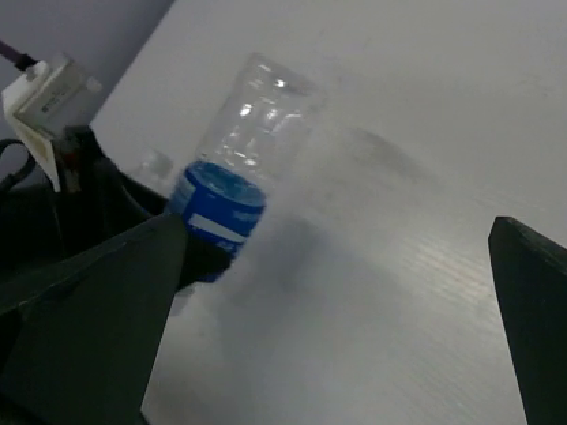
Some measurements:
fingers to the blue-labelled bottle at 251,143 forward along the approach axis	26.4 cm
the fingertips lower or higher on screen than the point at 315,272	Higher
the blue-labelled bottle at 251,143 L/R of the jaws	Left
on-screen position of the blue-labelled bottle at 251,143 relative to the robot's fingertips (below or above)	Above
